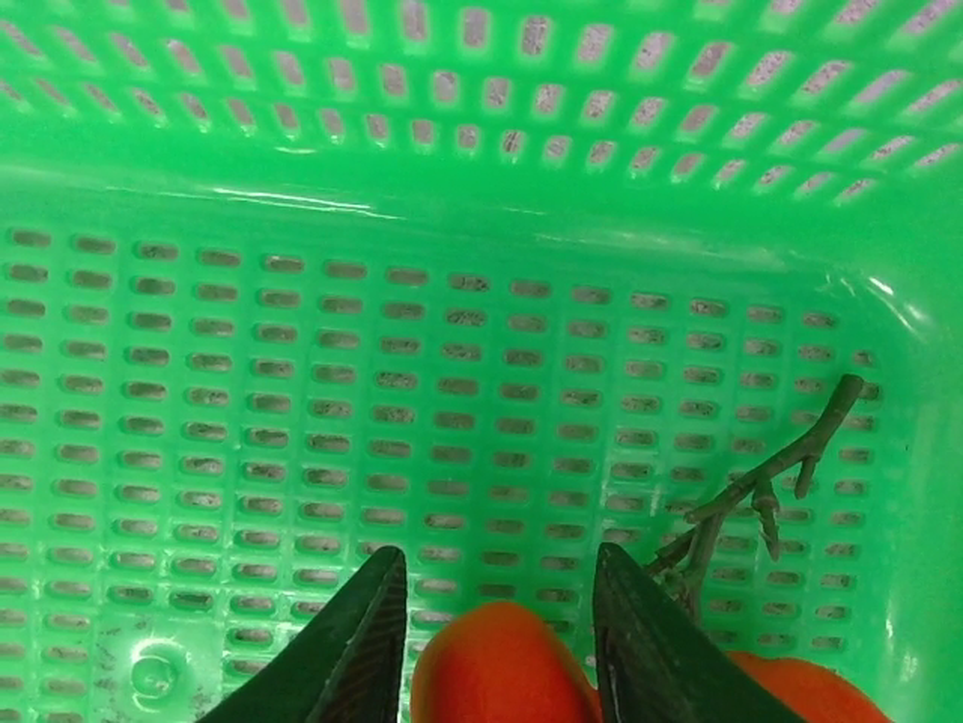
With the gripper at the image centre, which of its sides is less likely to bump the twig stem @ (x=753, y=484), left or right?
Options: right | left
left
If a conveyor moved the twig stem @ (x=753, y=484) sideways until it reached the gripper, would it carry the twig stem @ (x=753, y=484) left or right in the camera image?
Options: left | right
left
If a gradient fades the image to black at its bottom edge, which of the twig stem @ (x=753, y=484) or the orange-red fruit @ (x=504, y=675) would be dimmed more?
Options: the orange-red fruit | the twig stem
the orange-red fruit
